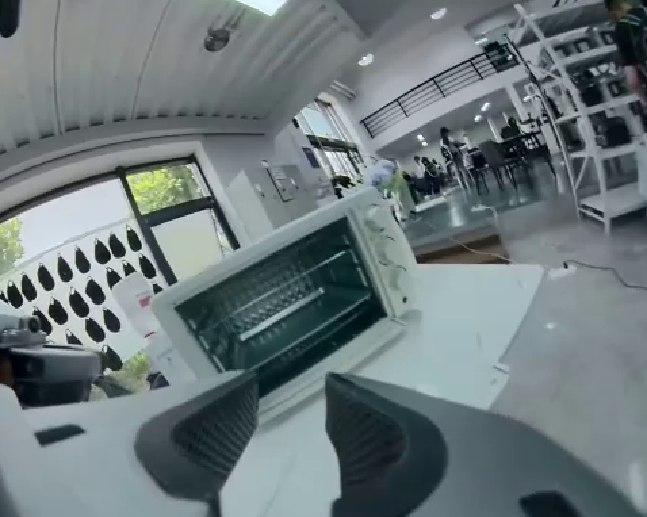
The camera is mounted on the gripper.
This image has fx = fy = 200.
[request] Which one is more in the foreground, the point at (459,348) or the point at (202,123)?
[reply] the point at (459,348)
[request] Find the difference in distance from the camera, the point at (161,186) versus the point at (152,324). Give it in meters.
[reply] approximately 0.75 meters
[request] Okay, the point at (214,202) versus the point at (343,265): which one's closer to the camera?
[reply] the point at (343,265)
